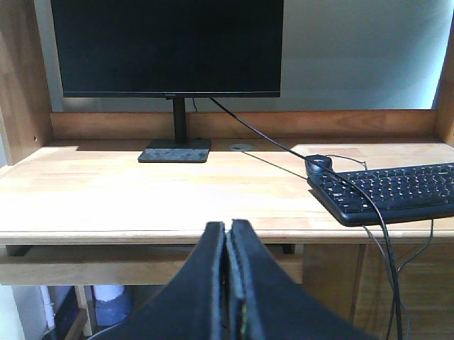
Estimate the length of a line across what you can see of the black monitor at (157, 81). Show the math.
Actual span ≈ 53.1 cm
Endpoints: (61, 81), (280, 81)
Apparent span = 280 − 61 = 219 px
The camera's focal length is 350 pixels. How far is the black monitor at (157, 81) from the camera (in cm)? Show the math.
Distance = focal length × actual span ÷ apparent span = 350 × 53.1 ÷ 219 = 84.9 cm
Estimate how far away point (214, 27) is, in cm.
81.3
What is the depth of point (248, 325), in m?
0.06
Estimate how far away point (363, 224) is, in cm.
58.2
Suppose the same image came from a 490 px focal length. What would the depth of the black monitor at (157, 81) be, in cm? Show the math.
Distance = focal length × actual span ÷ apparent span = 490 × 53.1 ÷ 219 = 118.8 cm
